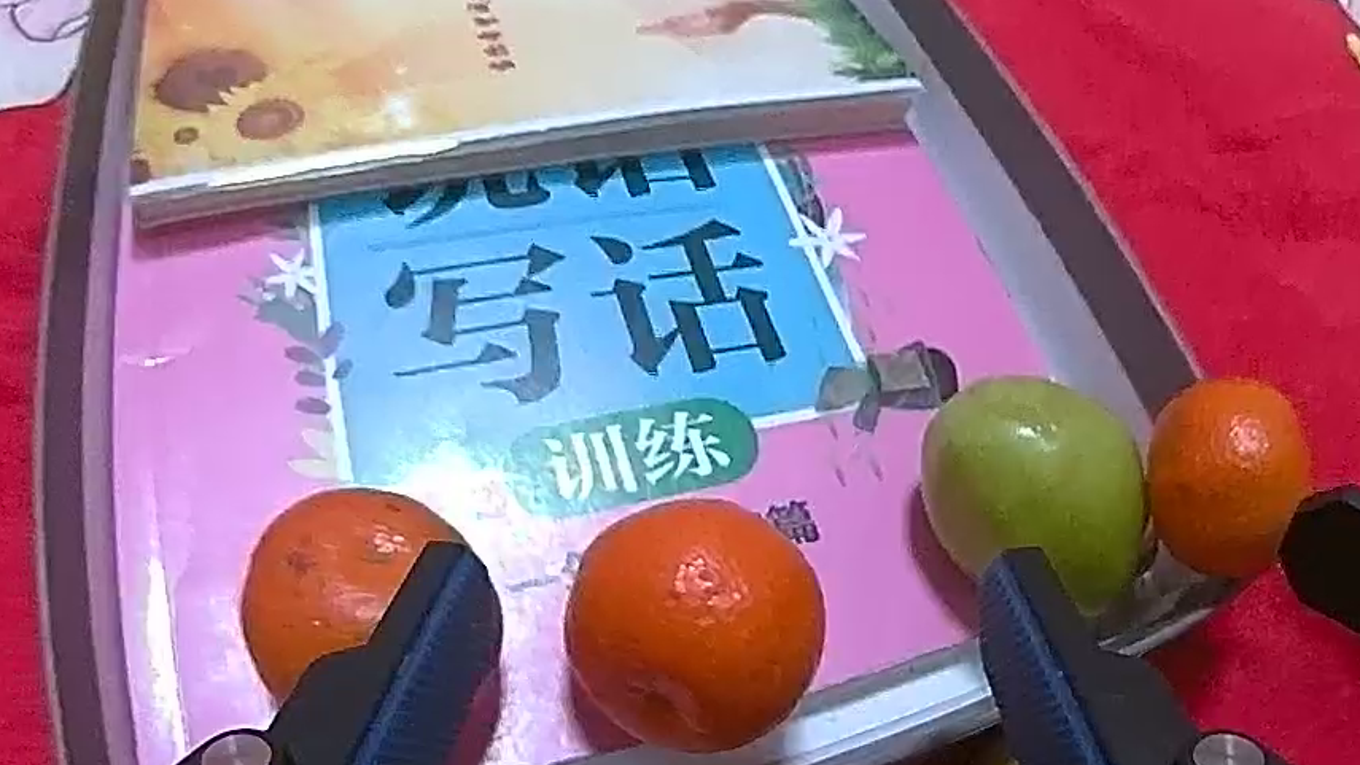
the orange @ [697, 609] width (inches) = 1.5
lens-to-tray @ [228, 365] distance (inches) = 7.1
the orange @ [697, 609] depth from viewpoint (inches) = 5.4
